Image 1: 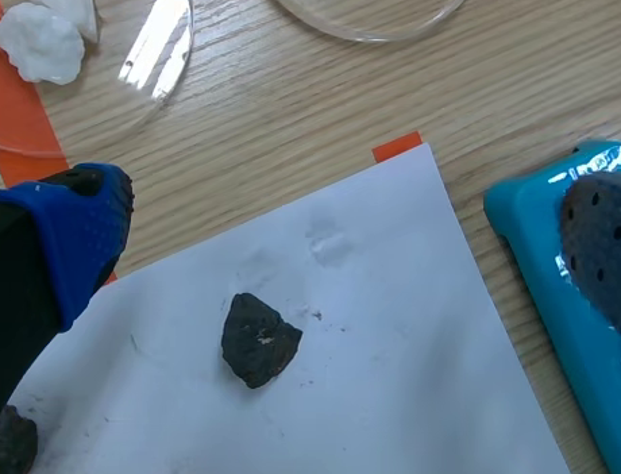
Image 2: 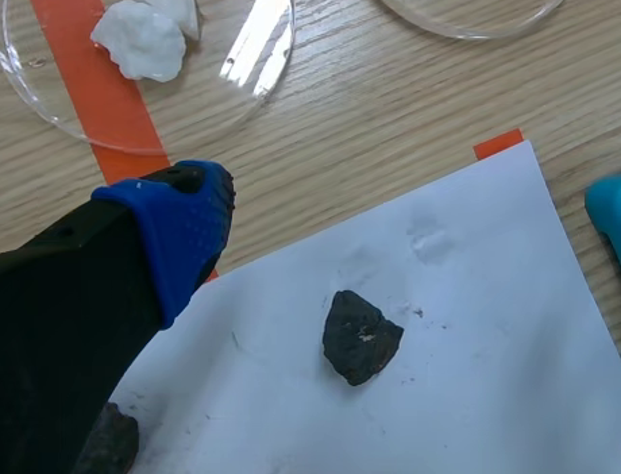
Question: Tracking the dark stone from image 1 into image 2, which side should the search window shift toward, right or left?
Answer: right

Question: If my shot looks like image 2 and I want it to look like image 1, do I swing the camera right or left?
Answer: right

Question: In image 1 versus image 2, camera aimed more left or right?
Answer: right

